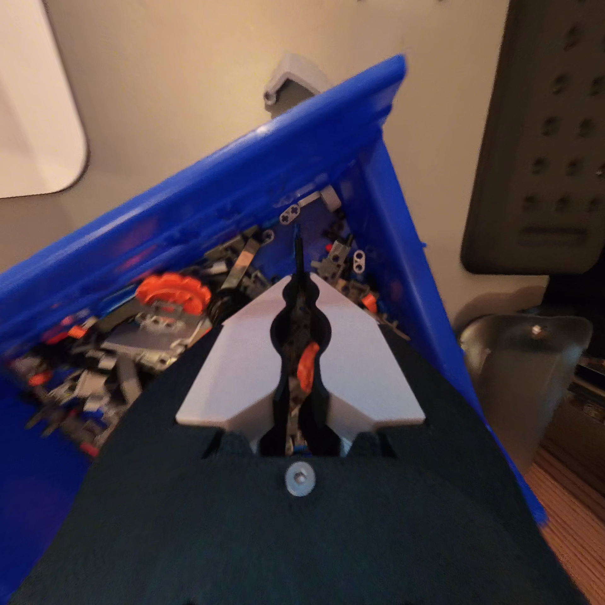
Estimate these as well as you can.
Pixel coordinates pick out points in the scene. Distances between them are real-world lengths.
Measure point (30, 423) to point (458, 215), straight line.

0.333 m

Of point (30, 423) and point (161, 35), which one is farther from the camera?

point (30, 423)

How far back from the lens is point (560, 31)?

0.144 m

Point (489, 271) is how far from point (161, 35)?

0.254 m

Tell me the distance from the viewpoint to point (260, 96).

0.153 m

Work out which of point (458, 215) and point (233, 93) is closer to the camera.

point (233, 93)

